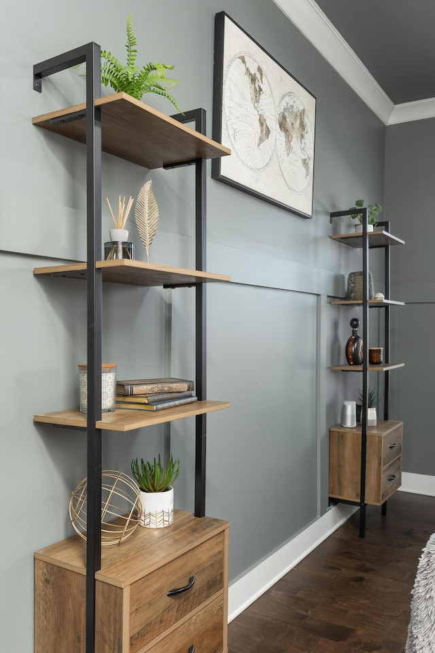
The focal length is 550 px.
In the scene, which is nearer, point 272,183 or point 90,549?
point 90,549

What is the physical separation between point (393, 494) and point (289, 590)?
1.50 metres

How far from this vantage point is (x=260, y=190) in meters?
2.46

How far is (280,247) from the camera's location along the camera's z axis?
271cm

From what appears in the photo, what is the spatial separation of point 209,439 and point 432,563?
108cm

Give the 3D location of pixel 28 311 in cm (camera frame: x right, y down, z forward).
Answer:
(-47, -4, 137)

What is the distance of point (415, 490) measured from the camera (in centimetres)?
413

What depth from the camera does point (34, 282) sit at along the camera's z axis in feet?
4.55

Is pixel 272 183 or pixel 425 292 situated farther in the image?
pixel 425 292

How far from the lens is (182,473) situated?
199cm

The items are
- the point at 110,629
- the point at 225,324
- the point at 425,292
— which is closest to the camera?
the point at 110,629

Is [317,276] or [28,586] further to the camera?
[317,276]

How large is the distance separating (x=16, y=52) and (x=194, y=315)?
104 centimetres

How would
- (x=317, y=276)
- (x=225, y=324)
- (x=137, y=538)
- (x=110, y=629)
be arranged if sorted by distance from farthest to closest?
(x=317, y=276) > (x=225, y=324) > (x=137, y=538) > (x=110, y=629)

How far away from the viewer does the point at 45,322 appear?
1.42 metres

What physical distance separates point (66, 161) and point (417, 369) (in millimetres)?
3420

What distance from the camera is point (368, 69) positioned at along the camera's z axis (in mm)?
3621

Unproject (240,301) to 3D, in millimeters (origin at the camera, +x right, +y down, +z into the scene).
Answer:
(98, -106, 2361)

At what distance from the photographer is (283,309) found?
2.74 metres

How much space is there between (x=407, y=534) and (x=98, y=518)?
247cm

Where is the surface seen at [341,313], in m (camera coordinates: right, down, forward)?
(0.79, -0.08, 3.52)

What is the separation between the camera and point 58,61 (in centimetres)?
131

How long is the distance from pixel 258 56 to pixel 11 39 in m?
1.35
